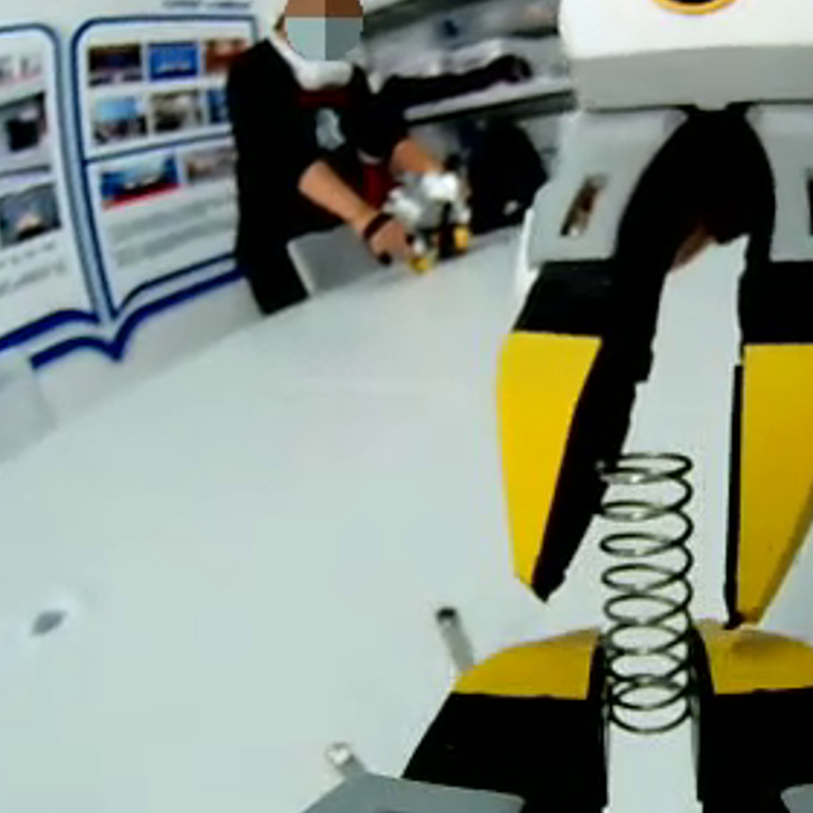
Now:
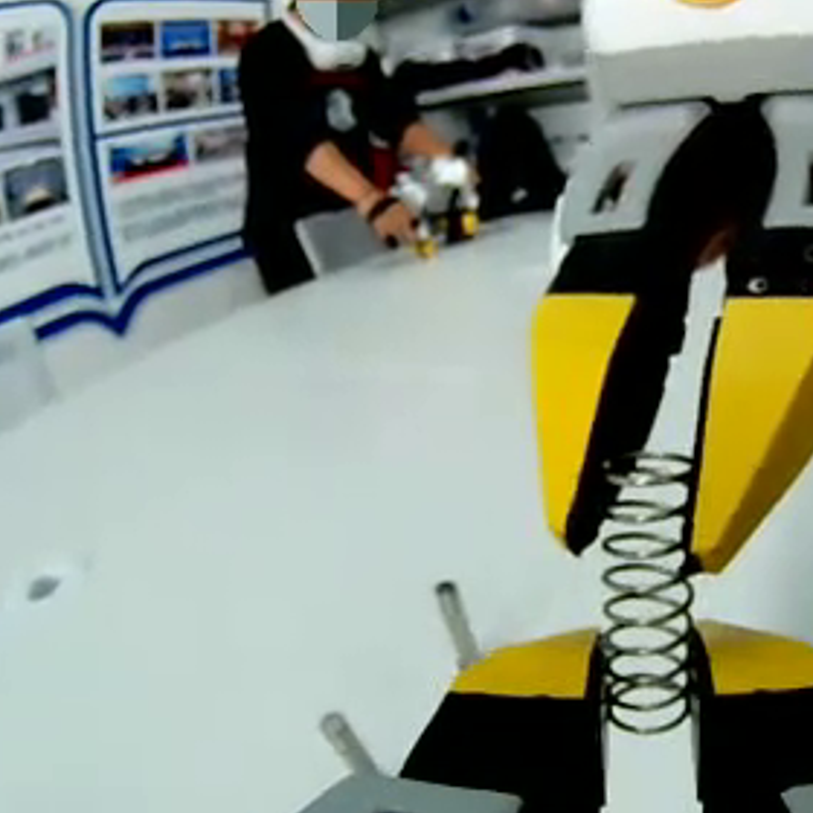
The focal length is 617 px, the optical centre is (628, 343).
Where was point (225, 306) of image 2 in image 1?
[220, 328]
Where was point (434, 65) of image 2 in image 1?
[422, 80]
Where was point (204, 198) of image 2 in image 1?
[196, 220]
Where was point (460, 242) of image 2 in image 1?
[453, 256]
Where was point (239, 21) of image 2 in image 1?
[226, 41]
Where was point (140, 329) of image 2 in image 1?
[137, 354]
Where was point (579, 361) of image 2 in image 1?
moved
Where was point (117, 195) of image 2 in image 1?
[109, 220]
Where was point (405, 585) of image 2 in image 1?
[405, 604]
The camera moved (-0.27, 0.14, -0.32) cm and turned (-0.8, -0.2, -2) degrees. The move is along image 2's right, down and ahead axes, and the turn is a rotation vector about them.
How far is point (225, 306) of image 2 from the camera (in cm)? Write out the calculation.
In image 1: (220, 328)
Lens distortion: too large to triangulate
Estimated depth ≈ 211.6 cm
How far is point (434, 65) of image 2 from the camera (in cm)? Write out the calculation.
In image 1: (422, 80)
Lens distortion: too large to triangulate
Estimated depth ≈ 229.2 cm
